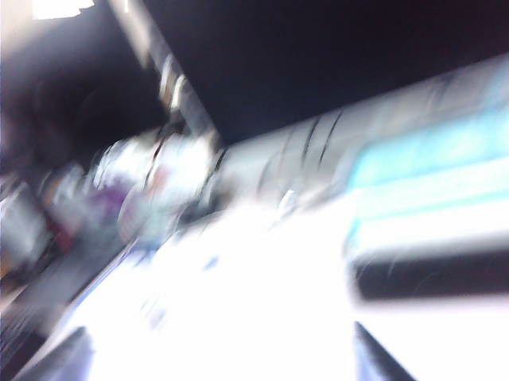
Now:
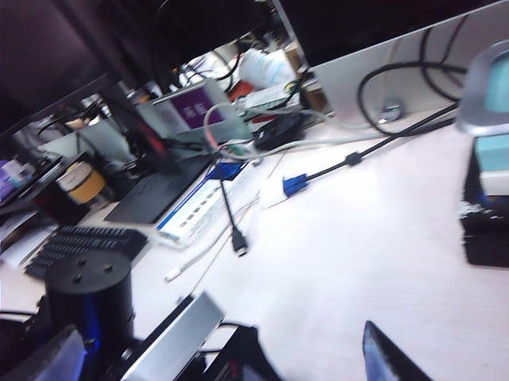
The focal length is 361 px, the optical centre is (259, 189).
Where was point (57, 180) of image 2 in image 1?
out of view
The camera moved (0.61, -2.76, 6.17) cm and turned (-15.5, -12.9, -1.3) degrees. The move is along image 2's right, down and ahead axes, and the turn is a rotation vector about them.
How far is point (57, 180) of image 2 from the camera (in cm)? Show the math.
Same point in image 1: out of view, so can't triangulate
Depth ≈ 78.6 cm
